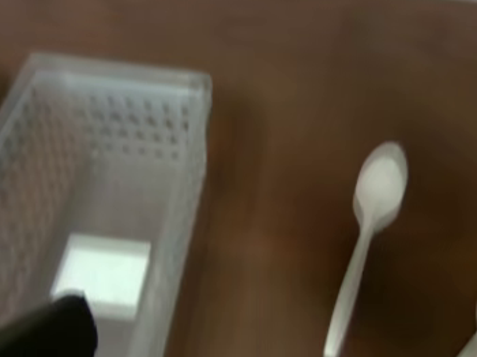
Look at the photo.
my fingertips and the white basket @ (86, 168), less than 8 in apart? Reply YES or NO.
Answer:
NO
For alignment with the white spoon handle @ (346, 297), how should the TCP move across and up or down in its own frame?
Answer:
right by 1.5 in, down by 5.7 in
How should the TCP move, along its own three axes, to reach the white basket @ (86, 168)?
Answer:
left by 6.5 in, down by 3.0 in, forward by 9.6 in
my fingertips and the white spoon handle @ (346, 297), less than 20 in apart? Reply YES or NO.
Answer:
YES
